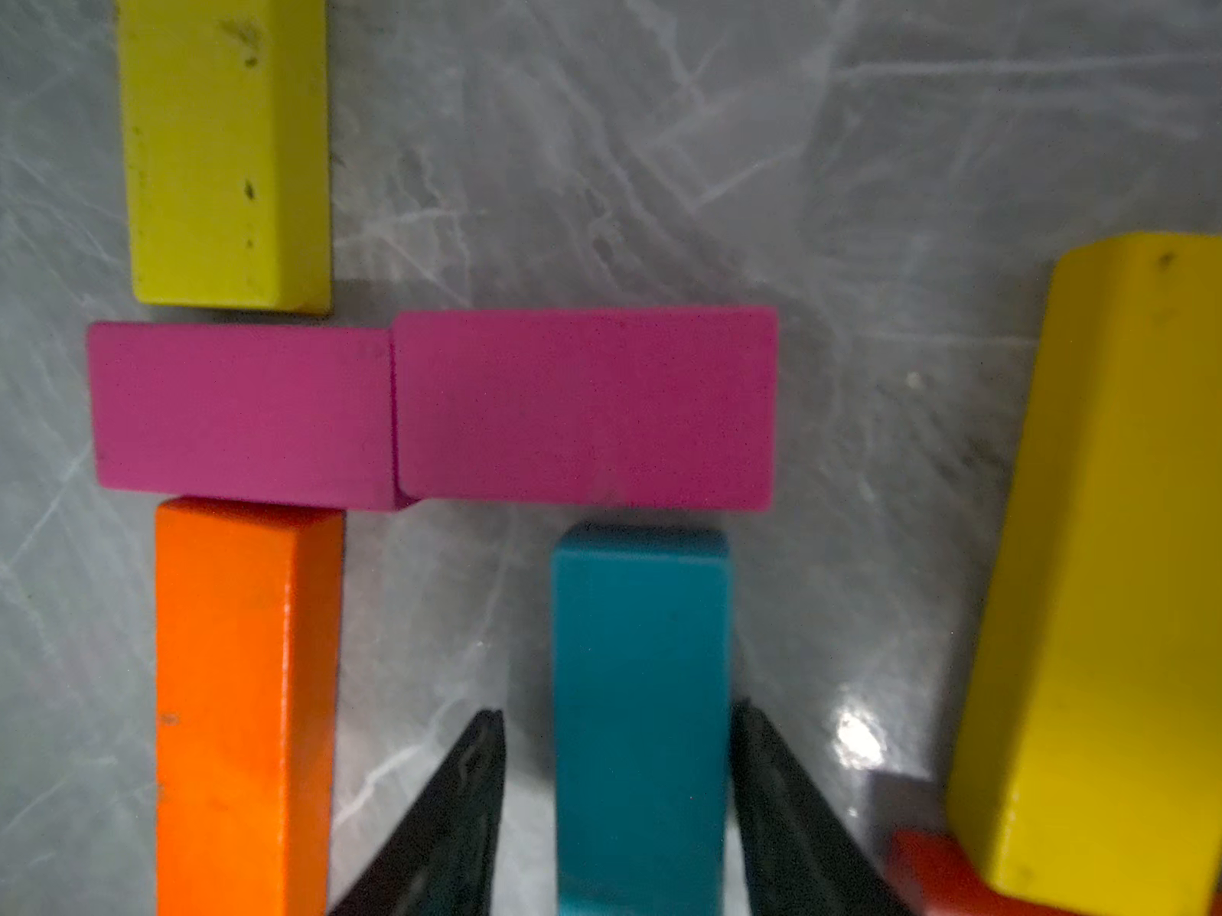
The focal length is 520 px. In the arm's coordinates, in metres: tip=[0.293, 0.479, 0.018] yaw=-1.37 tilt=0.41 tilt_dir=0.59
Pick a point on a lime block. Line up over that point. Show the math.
Lime block: pixel (226, 148)
Where the gripper would land: (600, 740)
Error right in the image: about -0.060 m
Error up in the image: about 0.097 m
Image right, in the arm's axes = (cos(yaw), sin(yaw)) = (cos(-1.37), sin(-1.37)) = (0.199, -0.980)
Image up, in the arm's axes = (-sin(yaw), cos(yaw)) = (0.980, 0.199)
Move = error right * image right + error up * image up = -0.060 * (0.199, -0.980) + 0.097 * (0.980, 0.199) = (0.083, 0.078) m
Target = tip + move = (0.293, 0.479) + (0.083, 0.078) = (0.376, 0.557) m
Distance to move = sqrt(0.083^2 + 0.078^2) = 0.114 m
Lined up already (within 0.02 m)? 0.114 >= 0.02, so no
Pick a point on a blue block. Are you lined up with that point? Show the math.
Blue block: pixel (639, 619)
Where the gripper would land: (600, 740)
Error right in the image: about 0.008 m
Error up in the image: about 0.026 m
Image right, in the arm's axes = (cos(yaw), sin(yaw)) = (cos(-1.37), sin(-1.37)) = (0.199, -0.980)
Image up, in the arm's axes = (-sin(yaw), cos(yaw)) = (0.980, 0.199)
Move = error right * image right + error up * image up = 0.008 * (0.199, -0.980) + 0.026 * (0.980, 0.199) = (0.027, -0.003) m
Target = tip + move = (0.293, 0.479) + (0.027, -0.003) = (0.320, 0.476) m
Distance to move = sqrt(0.027^2 + (-0.003)^2) = 0.027 m
Lined up (within 0.02 m)? 0.027 >= 0.02, so no
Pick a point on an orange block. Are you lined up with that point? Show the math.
Orange block: pixel (249, 707)
Where the gripper would land: (600, 740)
Error right in the image: about -0.065 m
Error up in the image: about 0.005 m
Image right, in the arm's axes = (cos(yaw), sin(yaw)) = (cos(-1.37), sin(-1.37)) = (0.199, -0.980)
Image up, in the arm's axes = (-sin(yaw), cos(yaw)) = (0.980, 0.199)
Move = error right * image right + error up * image up = -0.065 * (0.199, -0.980) + 0.005 * (0.980, 0.199) = (-0.008, 0.065) m
Target = tip + move = (0.293, 0.479) + (-0.008, 0.065) = (0.285, 0.544) m
Distance to move = sqrt((-0.008)^2 + 0.065^2) = 0.065 m
Lined up (within 0.02 m)? 0.065 >= 0.02, so no
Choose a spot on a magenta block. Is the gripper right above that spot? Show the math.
Magenta block: pixel (585, 409)
Where the gripper would land: (600, 740)
Error right in the image: about -0.001 m
Error up in the image: about 0.057 m
Image right, in the arm's axes = (cos(yaw), sin(yaw)) = (cos(-1.37), sin(-1.37)) = (0.199, -0.980)
Image up, in the arm's axes = (-sin(yaw), cos(yaw)) = (0.980, 0.199)
Move = error right * image right + error up * image up = -0.001 * (0.199, -0.980) + 0.057 * (0.980, 0.199) = (0.056, 0.012) m
Target = tip + move = (0.293, 0.479) + (0.056, 0.012) = (0.349, 0.491) m
Distance to move = sqrt(0.056^2 + 0.012^2) = 0.057 m
Lined up (within 0.02 m)? 0.057 >= 0.02, so no
